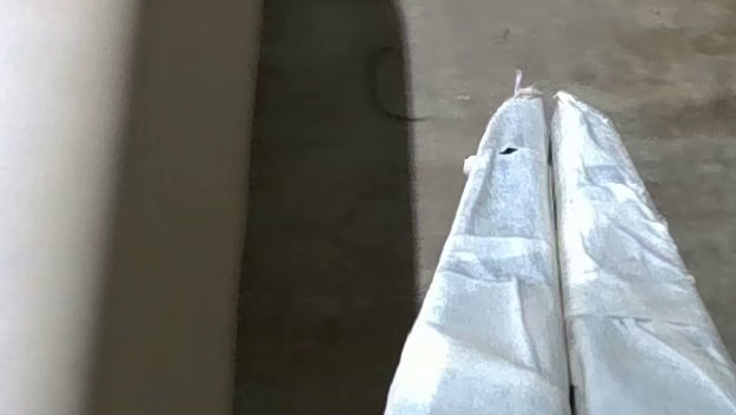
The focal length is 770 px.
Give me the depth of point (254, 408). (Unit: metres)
0.691 m from the camera.
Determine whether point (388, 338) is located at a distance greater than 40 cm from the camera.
yes
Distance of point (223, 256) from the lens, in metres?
Looks like 0.524 m.
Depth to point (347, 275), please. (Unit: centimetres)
Depth: 72.6 cm.
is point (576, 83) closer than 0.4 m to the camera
no
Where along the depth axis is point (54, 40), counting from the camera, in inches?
Estimated at 12.7 in.
